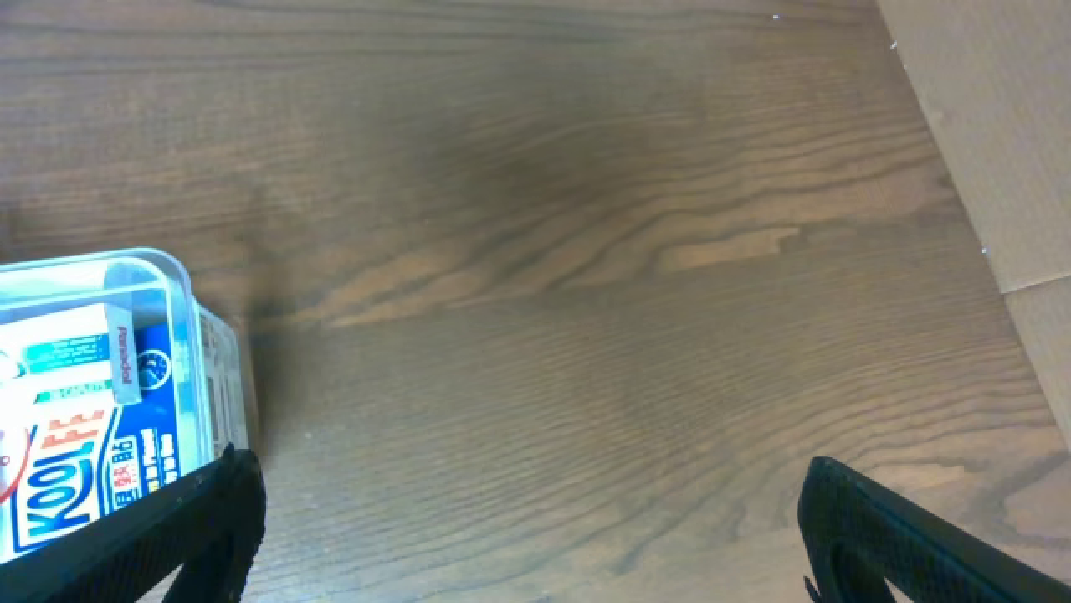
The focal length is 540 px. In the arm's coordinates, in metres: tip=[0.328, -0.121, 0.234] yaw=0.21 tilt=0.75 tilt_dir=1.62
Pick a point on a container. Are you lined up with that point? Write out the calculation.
Container: pixel (136, 278)
Going straight down, the gripper lands at: (471, 480)
Error right in the image: about -0.167 m
Error up in the image: about 0.090 m
Image right, in the arm's axes = (cos(yaw), sin(yaw)) = (cos(0.21), sin(0.21)) = (0.978, 0.208)
Image up, in the arm's axes = (-sin(yaw), cos(yaw)) = (-0.208, 0.978)
Move = error right * image right + error up * image up = -0.167 * (0.978, 0.208) + 0.090 * (-0.208, 0.978) = (-0.182, 0.053) m
New position = tip + move = (0.328, -0.121) + (-0.182, 0.053) = (0.146, -0.068) m
Distance to move = sqrt((-0.182)^2 + 0.053^2) = 0.190 m
Lined up (within 0.02 m)? 0.190 >= 0.02, so no
